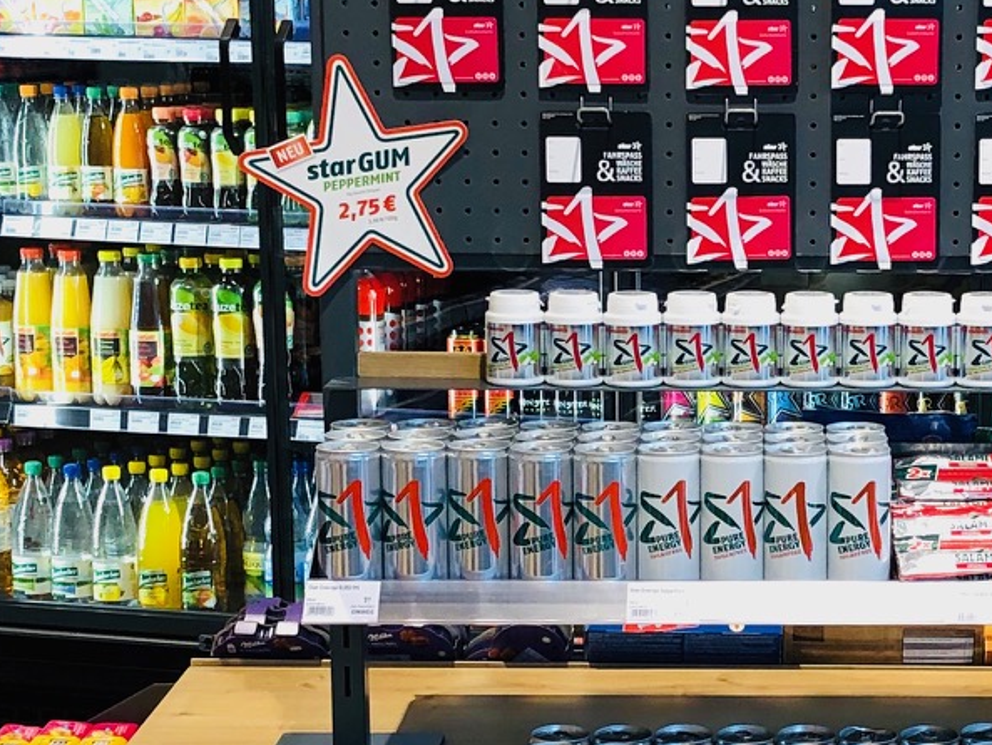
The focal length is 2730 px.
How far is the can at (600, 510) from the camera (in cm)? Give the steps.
Edge pixels: (604, 420), (603, 580)
Actual size ≈ 13.5 cm
Apparent size = √((604 - 603)² + (580 - 420)²) = 160 px
Distance = focal length × actual size / apparent size = 2730 × 13.5 / 160 = 230.3 cm
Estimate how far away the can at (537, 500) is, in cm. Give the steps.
Edge pixels: (540, 421), (540, 579)
Actual size ≈ 13.4 cm
Apparent size = 579 - 421 = 158 px
Distance = focal length × actual size / apparent size = 2730 × 13.4 / 158 = 231.5 cm
